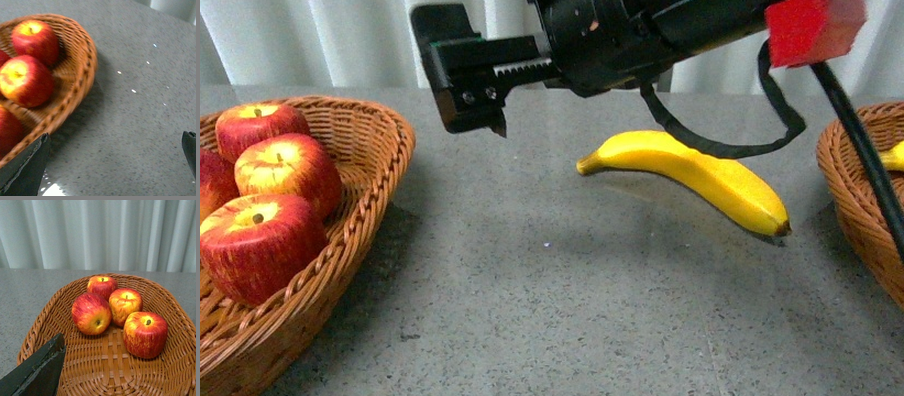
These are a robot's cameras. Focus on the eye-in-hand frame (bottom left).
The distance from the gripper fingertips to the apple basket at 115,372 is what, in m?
0.162 meters
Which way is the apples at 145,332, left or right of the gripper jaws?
Right
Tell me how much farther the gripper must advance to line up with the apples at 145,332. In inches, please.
3.9 inches
